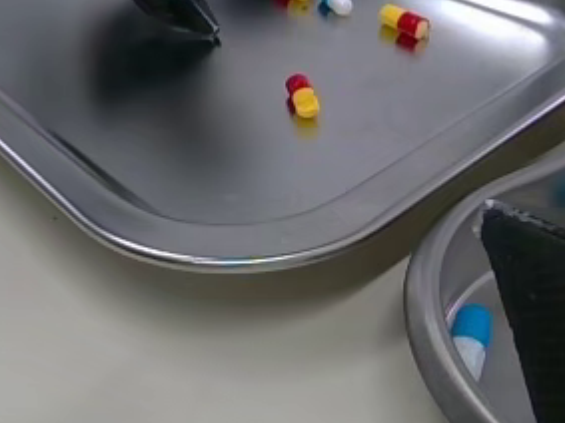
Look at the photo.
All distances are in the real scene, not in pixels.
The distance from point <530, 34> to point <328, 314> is 6 in.
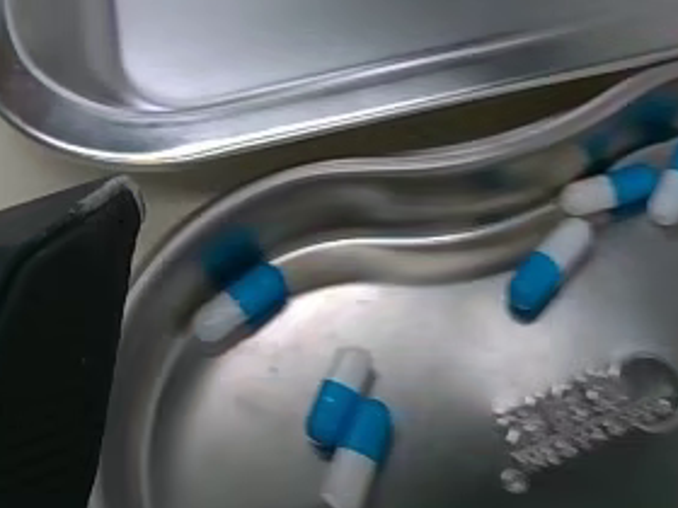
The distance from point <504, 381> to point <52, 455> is 5 in.
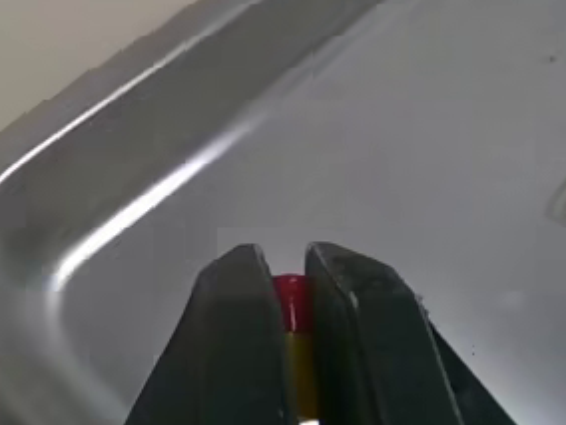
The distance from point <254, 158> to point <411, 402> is 6 in.
